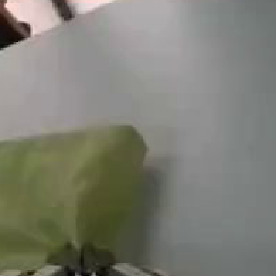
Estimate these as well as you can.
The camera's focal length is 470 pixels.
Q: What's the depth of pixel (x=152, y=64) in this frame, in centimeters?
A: Around 38.8 cm.
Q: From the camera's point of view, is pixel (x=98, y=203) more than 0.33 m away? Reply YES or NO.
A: NO
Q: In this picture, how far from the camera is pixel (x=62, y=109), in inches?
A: It's about 15.7 in away.
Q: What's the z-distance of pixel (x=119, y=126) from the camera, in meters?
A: I'd estimate 0.272 m.
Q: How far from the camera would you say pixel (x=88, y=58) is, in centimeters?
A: About 46.6 cm.
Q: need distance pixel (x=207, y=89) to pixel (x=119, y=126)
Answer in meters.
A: Roughly 0.076 m in a straight line.
